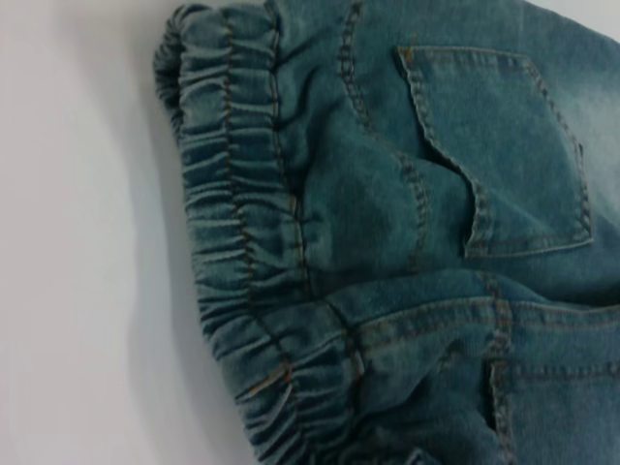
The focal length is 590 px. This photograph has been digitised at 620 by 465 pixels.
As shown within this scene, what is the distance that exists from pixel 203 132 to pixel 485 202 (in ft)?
0.441

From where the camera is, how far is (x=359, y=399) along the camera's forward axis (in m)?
0.214

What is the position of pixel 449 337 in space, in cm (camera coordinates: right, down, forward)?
(5.8, 4.0, 23.4)

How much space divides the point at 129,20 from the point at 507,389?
0.213 metres

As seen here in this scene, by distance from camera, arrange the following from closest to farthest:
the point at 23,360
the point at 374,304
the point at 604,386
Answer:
the point at 23,360
the point at 374,304
the point at 604,386

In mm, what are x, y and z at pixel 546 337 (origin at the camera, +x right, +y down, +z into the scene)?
(110, 46, 270)

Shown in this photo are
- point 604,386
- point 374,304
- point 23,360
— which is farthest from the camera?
point 604,386

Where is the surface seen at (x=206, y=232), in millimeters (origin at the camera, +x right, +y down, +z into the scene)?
(-33, -1, 200)

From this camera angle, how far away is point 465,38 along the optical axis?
0.308 metres

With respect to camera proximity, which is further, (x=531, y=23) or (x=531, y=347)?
(x=531, y=23)

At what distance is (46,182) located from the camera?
187mm

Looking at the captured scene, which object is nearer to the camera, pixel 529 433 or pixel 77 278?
pixel 77 278

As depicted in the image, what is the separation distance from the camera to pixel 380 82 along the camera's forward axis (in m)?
0.265

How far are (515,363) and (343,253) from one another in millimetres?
100

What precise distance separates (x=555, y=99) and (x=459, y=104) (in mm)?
87

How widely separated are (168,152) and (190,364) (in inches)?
2.97

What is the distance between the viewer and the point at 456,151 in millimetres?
286

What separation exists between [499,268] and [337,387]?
0.114 m

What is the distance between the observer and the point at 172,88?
0.697 feet

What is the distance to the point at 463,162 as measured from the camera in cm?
28.2

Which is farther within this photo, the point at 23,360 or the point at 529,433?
the point at 529,433

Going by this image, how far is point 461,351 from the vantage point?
24.0 centimetres

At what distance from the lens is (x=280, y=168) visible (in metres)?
0.216
